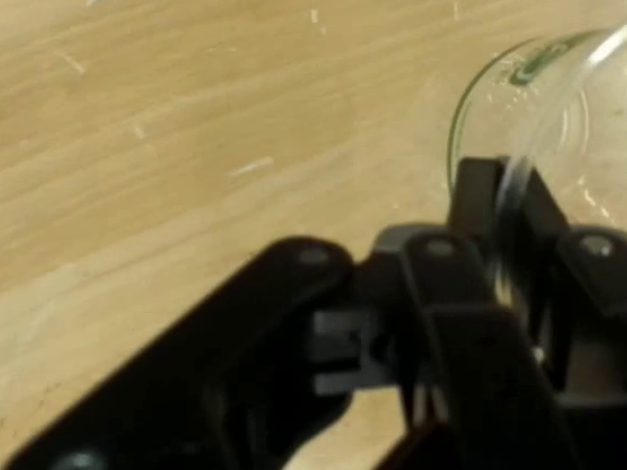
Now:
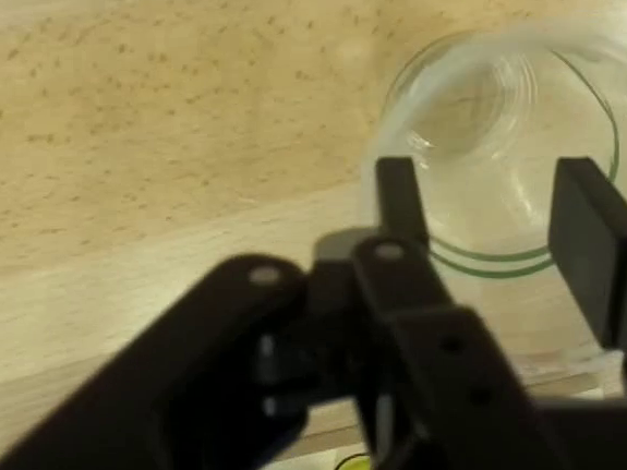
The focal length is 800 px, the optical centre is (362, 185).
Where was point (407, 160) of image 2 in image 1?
moved
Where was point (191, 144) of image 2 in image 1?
hidden
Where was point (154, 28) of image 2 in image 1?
hidden
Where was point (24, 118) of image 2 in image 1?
hidden
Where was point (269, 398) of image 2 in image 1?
on the gripper
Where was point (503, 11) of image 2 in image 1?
hidden
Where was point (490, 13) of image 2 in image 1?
hidden
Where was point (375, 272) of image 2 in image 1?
on the gripper
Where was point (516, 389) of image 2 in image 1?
on the gripper
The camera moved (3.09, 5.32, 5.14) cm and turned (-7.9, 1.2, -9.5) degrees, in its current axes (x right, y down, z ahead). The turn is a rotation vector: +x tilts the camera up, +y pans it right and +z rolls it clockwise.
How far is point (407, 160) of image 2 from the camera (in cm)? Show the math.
Match in image 1: it moved, so can't triangulate
Depth by eye ≈ 16.1 cm
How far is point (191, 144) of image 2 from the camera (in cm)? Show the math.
Match in image 1: hidden, so can't triangulate
Depth by eye ≈ 28.5 cm
